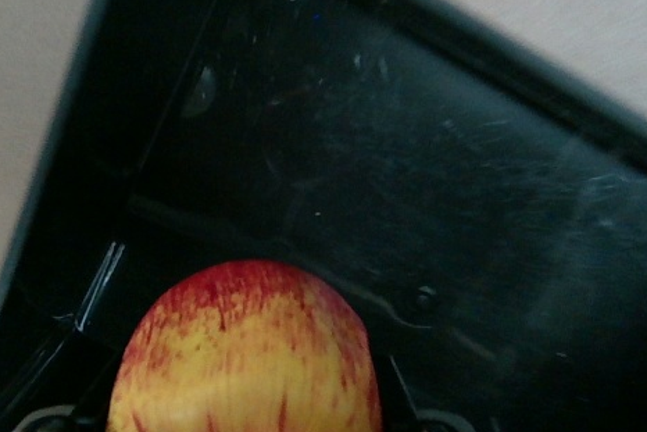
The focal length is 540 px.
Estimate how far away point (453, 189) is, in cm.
24.0
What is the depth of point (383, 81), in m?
0.225
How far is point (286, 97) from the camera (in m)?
0.232
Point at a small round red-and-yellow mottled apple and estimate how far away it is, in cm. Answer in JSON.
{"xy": [245, 413], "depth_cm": 10.6}
